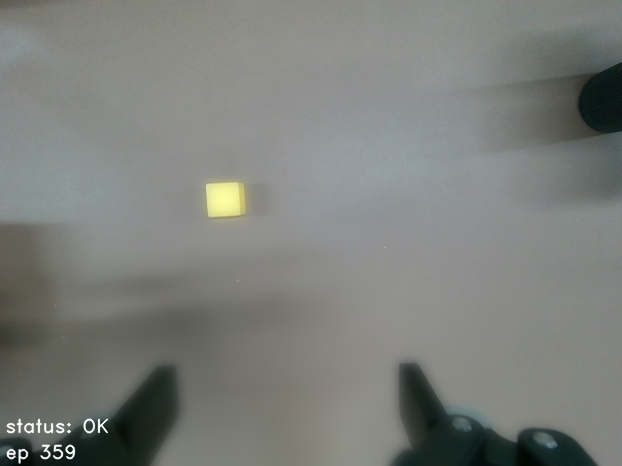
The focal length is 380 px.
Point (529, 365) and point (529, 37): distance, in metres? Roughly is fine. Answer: About 0.53m
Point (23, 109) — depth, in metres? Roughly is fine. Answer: About 0.60m
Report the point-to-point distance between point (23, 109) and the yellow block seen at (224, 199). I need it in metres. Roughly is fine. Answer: About 0.37m
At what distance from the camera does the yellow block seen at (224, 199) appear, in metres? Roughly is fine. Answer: About 0.56m
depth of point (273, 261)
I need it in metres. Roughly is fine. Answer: About 0.61m
